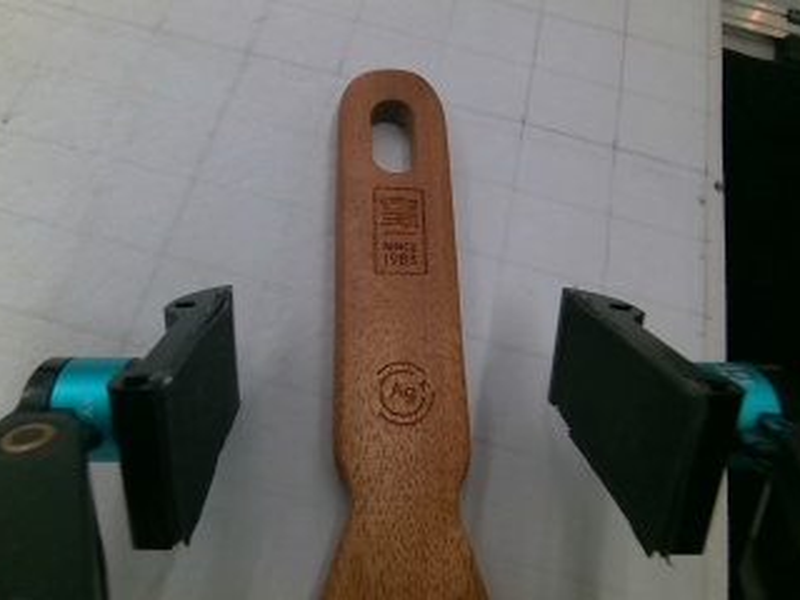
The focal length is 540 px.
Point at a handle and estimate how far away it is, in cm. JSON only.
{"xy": [403, 446], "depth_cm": 10.0}
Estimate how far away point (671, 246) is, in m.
0.127
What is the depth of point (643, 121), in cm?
14.0
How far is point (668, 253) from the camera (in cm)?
12.7
